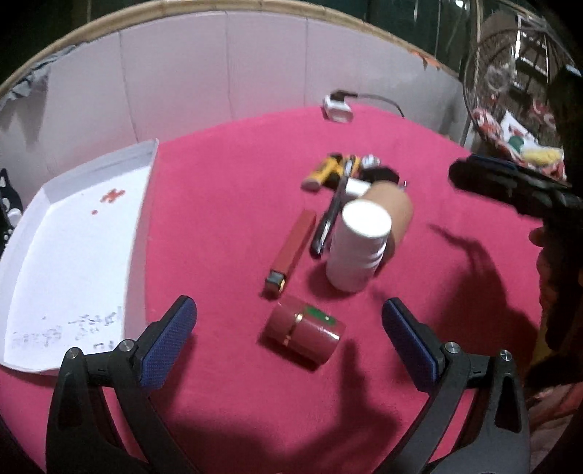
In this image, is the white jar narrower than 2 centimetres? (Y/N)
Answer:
N
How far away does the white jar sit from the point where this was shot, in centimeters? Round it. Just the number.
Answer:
12
